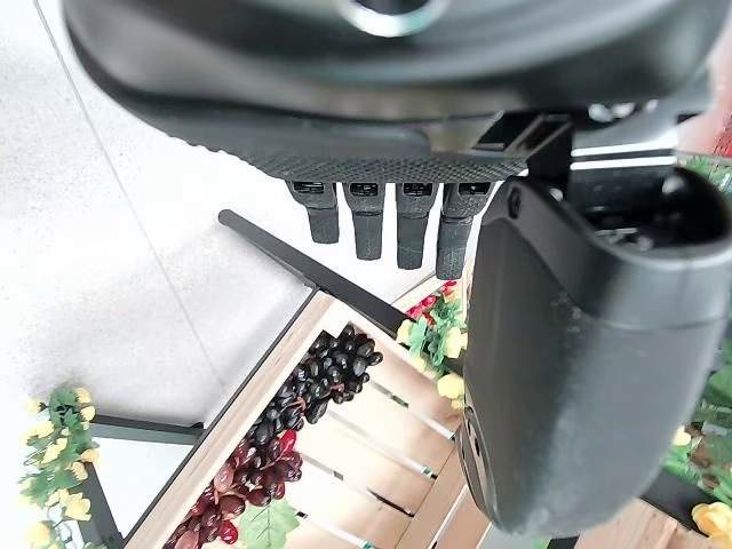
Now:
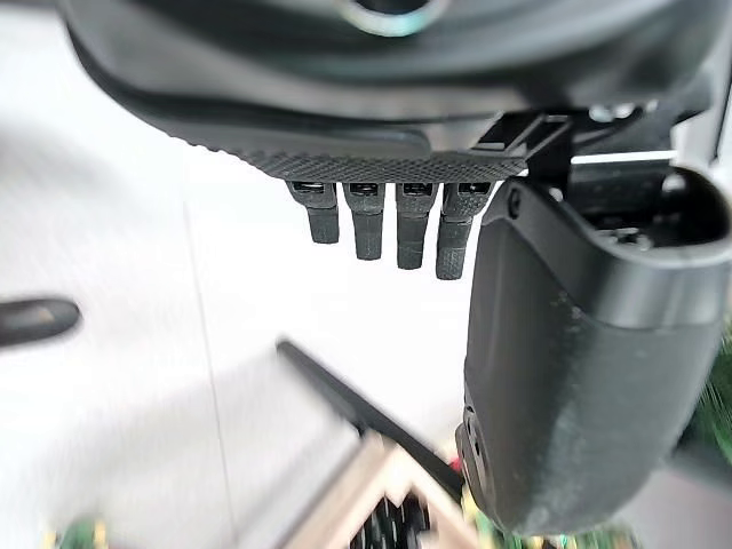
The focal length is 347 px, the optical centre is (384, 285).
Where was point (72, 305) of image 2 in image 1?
out of view
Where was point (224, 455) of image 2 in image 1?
[191, 321]
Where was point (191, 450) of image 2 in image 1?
[154, 319]
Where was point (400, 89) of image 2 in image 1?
on the gripper
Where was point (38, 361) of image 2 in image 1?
out of view
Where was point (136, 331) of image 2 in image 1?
[46, 207]
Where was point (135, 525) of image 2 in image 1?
[120, 386]
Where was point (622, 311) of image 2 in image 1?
on the gripper
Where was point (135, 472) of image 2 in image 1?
[102, 344]
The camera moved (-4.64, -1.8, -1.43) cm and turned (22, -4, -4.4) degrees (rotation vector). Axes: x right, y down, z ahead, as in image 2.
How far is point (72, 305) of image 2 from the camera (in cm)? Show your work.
In image 1: out of view, so can't triangulate
Estimated depth ≈ 45.7 cm
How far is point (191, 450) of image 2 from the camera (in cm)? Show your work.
In image 1: (154, 319)
Lens distortion: small
Corrected for the turn = (154, 319) rotated by (-22, 4, 4.4) degrees = (158, 442)
Disparity in x = 158 - 191 = -33 px
Pixels from centre = 158 - 384 = -226 px
Depth = (focal length · move right - pixels from centre · move ahead) / disparity = (347 · (-4.64) - (-226) · (-1.43)) / (-33) = (-1610.08 - 323.18) / (-33) = -1933.26 / (-33) = 58.6 cm
